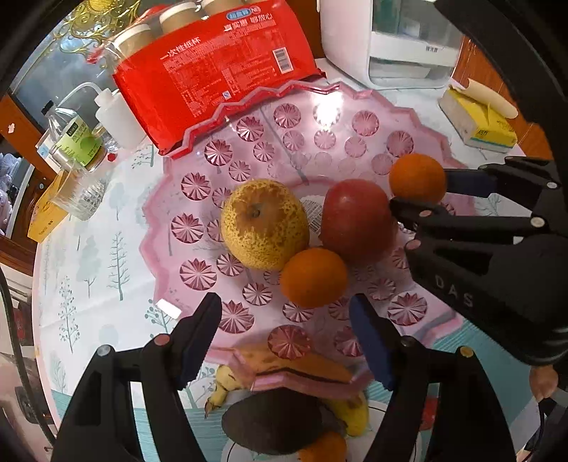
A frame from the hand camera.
(1) 2.7cm wide hole, the speckled pear located at (265,224) pass or not
Return a boolean.
Solution: false
(2) how far away is the bananas located at (350,416) from the dark fruit located at (277,423)
Answer in cm.
Solution: 5.8cm
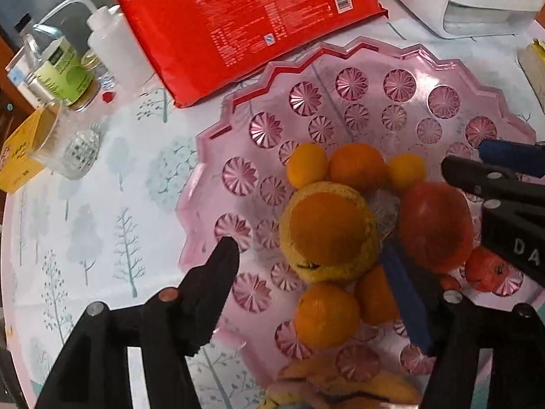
(3) 3.6cm wide hole, the speckled yellow pear located at (331,266) pass or not
Return a boolean.
Solution: false
(4) how far away is the orange located at (329,230) from the red apple located at (435,228)
Answer in cm.
Solution: 6.6cm
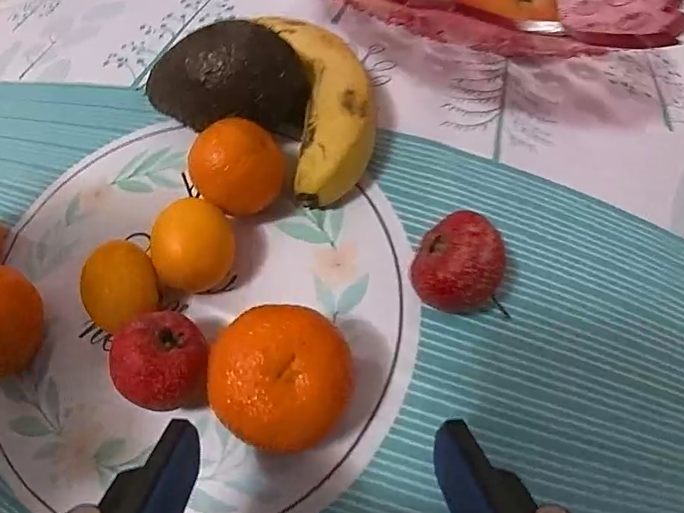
(5) 8cm wide hole, the big orange located at (279,378) pass or not
Return a boolean.
Solution: true
(6) how far away is the small red apple located at (157,359) from the white floral plate located at (79,443)
Answer in cm.
Solution: 6.0cm
